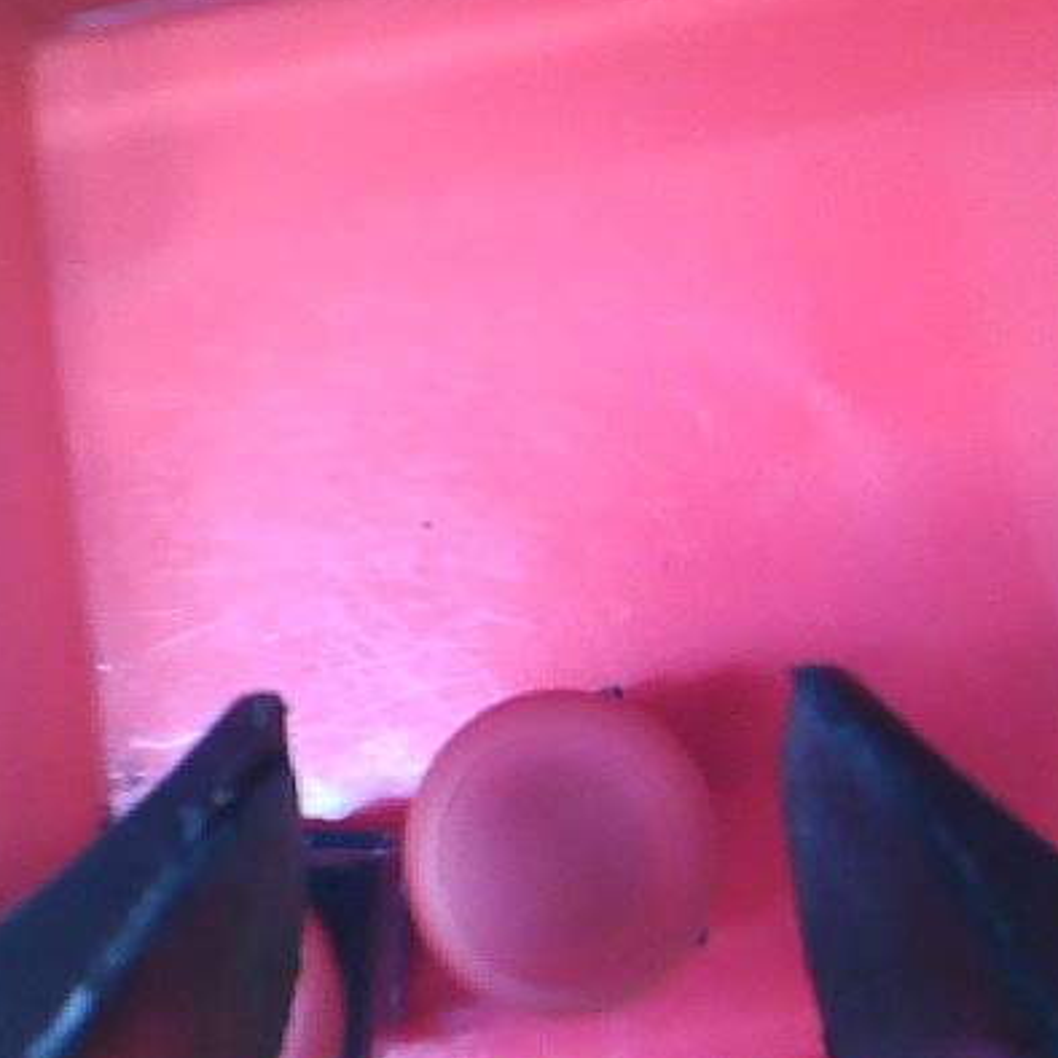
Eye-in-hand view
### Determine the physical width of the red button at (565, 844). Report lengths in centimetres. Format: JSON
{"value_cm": 3.8}

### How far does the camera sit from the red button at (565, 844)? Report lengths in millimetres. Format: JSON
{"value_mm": 160}

